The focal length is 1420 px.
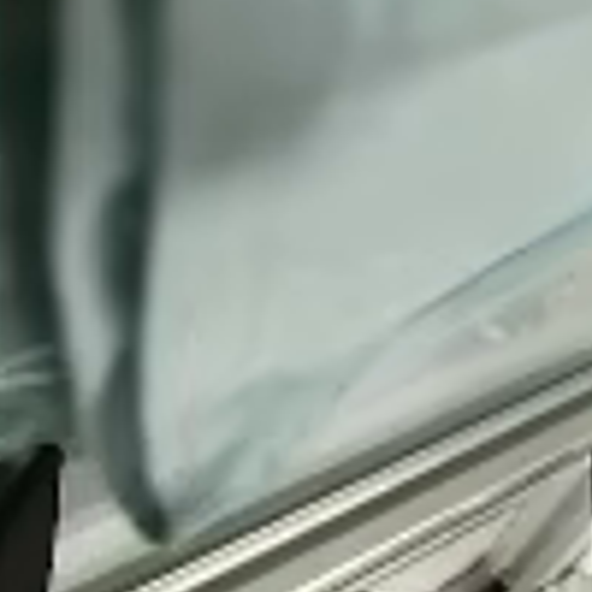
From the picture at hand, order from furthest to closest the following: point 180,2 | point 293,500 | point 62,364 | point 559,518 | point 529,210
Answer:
point 559,518 > point 293,500 > point 529,210 > point 62,364 > point 180,2

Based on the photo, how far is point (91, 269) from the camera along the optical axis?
15.3 centimetres

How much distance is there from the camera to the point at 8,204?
136mm

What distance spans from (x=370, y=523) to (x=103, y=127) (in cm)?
15.1

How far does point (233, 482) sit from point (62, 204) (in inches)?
3.80

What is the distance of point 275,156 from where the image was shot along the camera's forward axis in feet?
0.512

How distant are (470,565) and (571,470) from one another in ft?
0.203

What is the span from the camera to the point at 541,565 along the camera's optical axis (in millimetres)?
381

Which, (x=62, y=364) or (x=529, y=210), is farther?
(x=529, y=210)

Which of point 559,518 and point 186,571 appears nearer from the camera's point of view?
point 186,571

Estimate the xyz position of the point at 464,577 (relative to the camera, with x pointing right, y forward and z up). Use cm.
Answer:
(4.3, 36.5, -7.2)

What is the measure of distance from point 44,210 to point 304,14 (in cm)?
3.2

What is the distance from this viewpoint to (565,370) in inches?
11.47

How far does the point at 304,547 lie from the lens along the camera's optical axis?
0.265 meters

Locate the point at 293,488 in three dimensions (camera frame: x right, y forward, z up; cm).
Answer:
(0.0, 25.1, -3.4)

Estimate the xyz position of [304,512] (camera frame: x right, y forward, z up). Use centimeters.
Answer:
(0.2, 25.9, -3.9)

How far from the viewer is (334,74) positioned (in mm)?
149

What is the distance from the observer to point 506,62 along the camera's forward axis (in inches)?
6.61

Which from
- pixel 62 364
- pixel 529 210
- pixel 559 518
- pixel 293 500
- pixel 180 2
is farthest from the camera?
pixel 559 518

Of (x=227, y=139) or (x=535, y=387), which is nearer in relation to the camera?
(x=227, y=139)

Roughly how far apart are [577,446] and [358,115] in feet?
0.517

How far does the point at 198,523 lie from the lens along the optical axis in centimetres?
23.5

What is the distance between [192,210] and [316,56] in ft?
0.075
